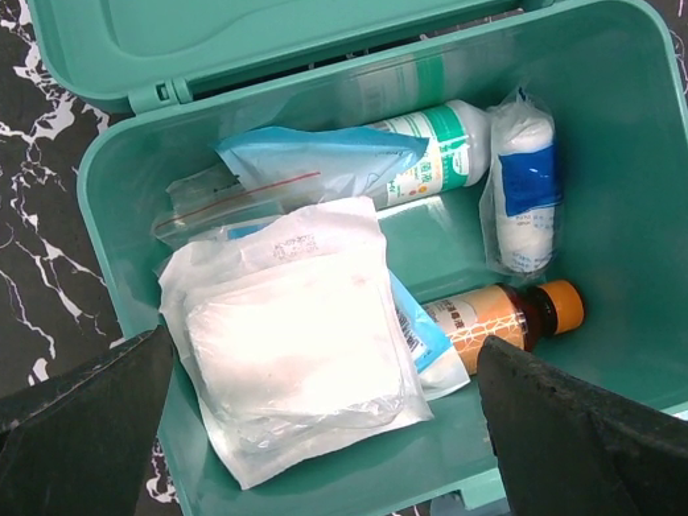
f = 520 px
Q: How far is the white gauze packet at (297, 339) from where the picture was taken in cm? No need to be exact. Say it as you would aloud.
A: Twenty centimetres.
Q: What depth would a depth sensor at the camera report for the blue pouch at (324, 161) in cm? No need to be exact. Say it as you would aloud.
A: Twenty-two centimetres.
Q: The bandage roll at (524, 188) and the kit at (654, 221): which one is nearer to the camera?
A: The kit.
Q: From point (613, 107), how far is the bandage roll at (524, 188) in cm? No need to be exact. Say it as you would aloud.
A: Five centimetres.
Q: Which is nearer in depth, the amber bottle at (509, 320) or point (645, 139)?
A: Point (645, 139).
